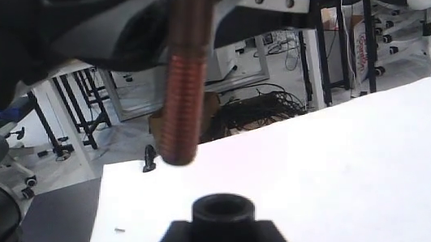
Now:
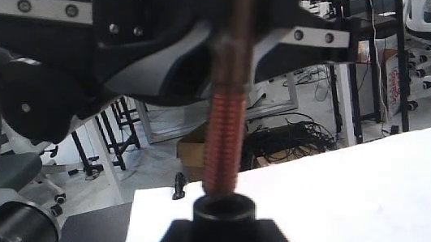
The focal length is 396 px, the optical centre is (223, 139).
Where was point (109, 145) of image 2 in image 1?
[78, 124]
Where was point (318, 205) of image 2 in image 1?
[288, 169]
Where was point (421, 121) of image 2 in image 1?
[388, 85]
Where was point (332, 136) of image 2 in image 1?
[303, 105]
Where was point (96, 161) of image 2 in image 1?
[66, 141]
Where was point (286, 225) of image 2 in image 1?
[257, 189]
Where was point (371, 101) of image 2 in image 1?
[340, 68]
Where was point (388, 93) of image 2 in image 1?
[356, 59]
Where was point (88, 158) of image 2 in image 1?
[57, 138]
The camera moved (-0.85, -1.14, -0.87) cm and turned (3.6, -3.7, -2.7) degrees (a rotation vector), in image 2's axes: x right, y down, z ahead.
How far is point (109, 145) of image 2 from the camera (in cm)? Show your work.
Match in image 1: (78, 124)
Lens distortion: small
Corrected for the turn = (78, 124) rotated by (-3.6, 3.7, 2.7) degrees = (107, 143)
Shift in x = 107 - 109 = -2 px, too small to triangulate
Depth: about 264.1 cm
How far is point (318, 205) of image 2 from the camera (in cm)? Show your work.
Match in image 1: (288, 169)
Lens distortion: small
Corrected for the turn = (288, 169) rotated by (-3.6, 3.7, 2.7) degrees = (313, 198)
Shift in y = 198 - 205 = -7 px, too small to triangulate
Depth: about 56.4 cm
